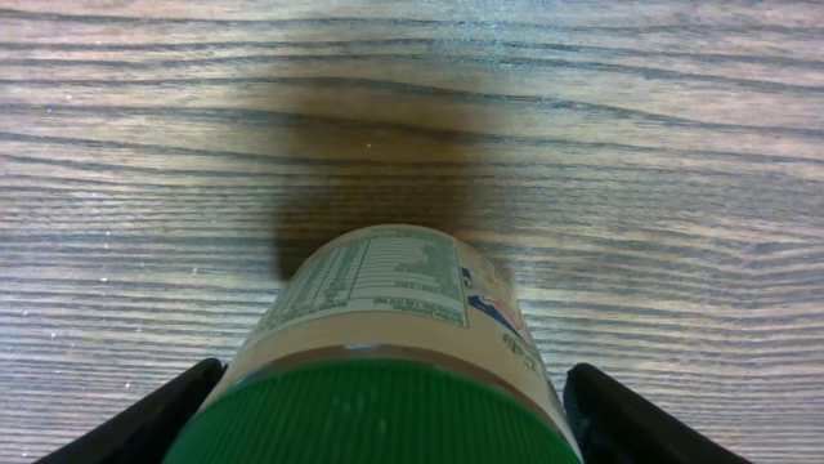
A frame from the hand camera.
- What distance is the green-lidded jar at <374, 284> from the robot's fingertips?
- The fingertips are 30 millimetres from the green-lidded jar at <374, 284>.
